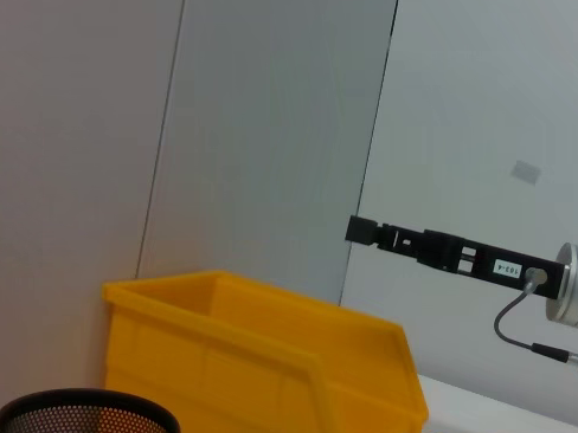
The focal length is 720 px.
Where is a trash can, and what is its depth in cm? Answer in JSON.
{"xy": [74, 426], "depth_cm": 36.9}
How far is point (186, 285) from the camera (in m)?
0.593
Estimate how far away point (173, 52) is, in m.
0.550
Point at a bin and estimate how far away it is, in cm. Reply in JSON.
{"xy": [276, 377], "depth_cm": 46.0}
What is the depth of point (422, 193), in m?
0.891
